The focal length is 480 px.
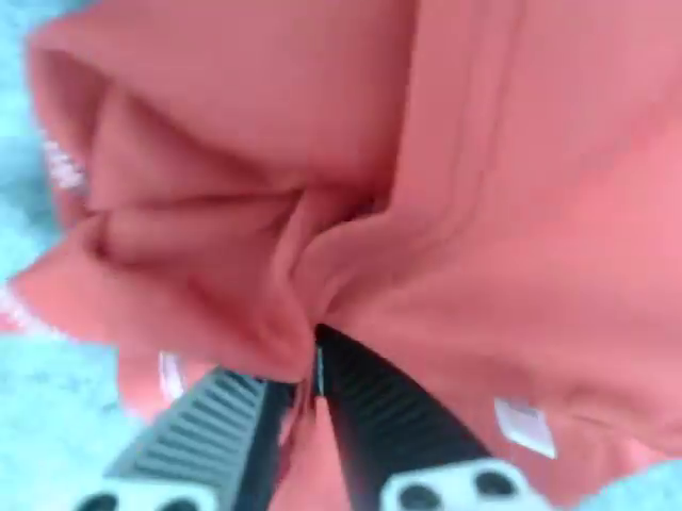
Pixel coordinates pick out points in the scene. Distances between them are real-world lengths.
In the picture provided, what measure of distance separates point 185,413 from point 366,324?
0.220ft

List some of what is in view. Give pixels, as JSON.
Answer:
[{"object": "red shirt", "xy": [480, 160]}]

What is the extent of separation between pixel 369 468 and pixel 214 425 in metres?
0.03

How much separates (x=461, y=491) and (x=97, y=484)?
0.06m

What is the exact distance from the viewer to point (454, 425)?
9.1 centimetres

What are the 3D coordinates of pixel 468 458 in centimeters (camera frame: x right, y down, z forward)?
(2.3, 3.5, 8.3)

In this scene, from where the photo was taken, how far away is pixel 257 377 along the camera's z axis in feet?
0.35

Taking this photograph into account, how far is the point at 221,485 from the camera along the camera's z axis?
77 mm

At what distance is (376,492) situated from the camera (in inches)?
3.08

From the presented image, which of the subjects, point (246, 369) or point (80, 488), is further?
point (246, 369)

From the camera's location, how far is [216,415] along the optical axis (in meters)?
0.09

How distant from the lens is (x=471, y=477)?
0.07m

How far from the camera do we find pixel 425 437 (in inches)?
3.48

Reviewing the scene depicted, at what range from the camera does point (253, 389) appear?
0.10 meters

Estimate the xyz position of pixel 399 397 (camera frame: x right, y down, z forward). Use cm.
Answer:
(1.4, 3.0, 10.0)
